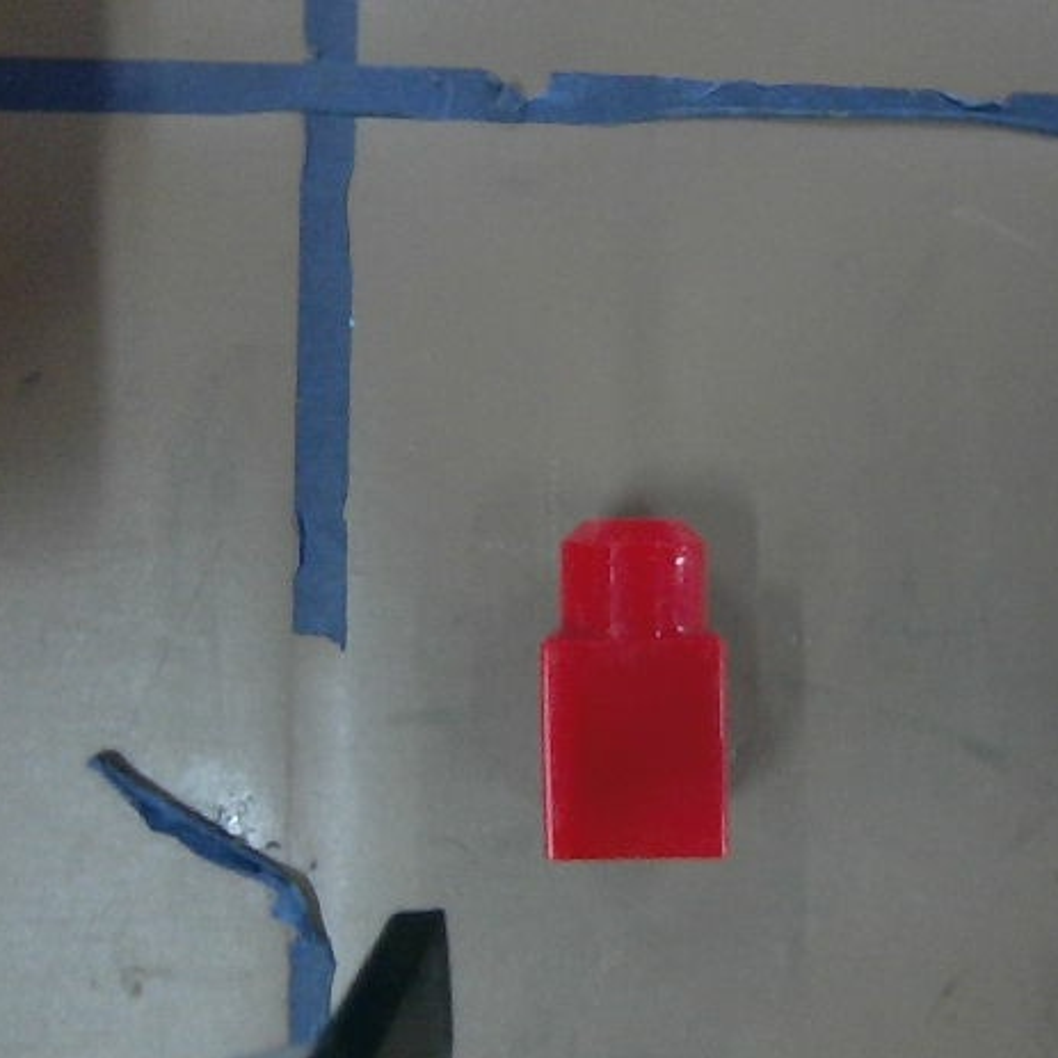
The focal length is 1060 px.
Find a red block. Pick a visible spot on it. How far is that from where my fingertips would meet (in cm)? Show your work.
Where the fingertips would meet: pixel (766, 931), depth ≈ 16.0 cm
Red block: pixel (634, 656), depth ≈ 17.8 cm
Forward = object depth - fingertip depth = 17.8 - 16.0 = 1.8 cm
Right of the fingertips ≈ -2.1 cm
Down from the fingertips ≈ -3.9 cm
Straight-line distance = sqrt(forward^2 + right^2 + down^2) = sqrt(1.8^2 + (-2.1)^2 + (-3.9)^2) = 4.8 cm
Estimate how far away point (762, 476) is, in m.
0.210
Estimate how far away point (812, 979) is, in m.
0.213
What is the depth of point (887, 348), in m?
0.210
